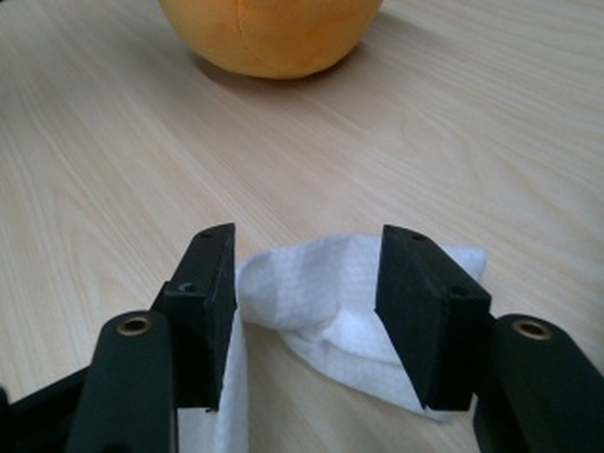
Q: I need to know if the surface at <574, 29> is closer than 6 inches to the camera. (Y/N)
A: N
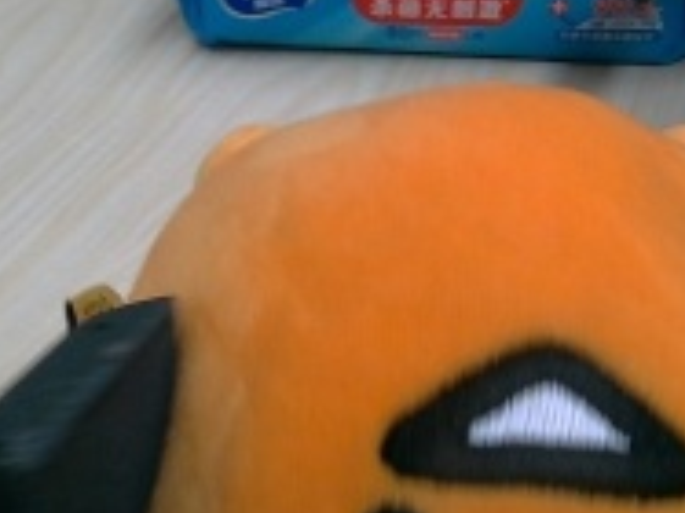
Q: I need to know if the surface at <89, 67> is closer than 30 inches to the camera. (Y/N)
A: Y
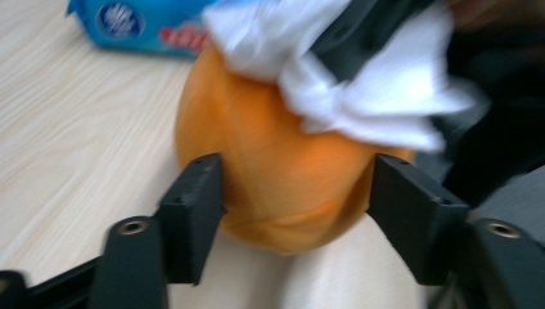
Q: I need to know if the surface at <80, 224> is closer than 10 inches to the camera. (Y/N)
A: Y
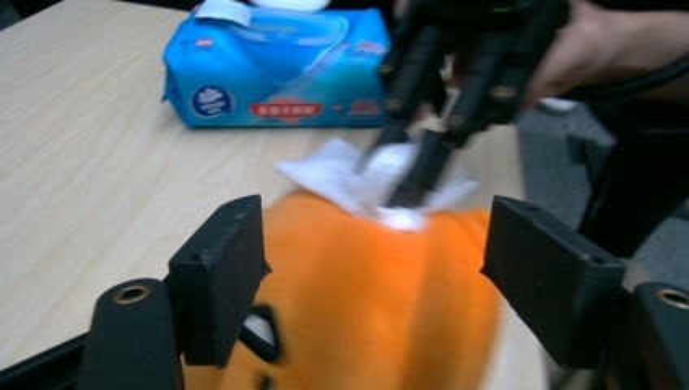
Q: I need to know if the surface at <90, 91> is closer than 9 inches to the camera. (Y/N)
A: N
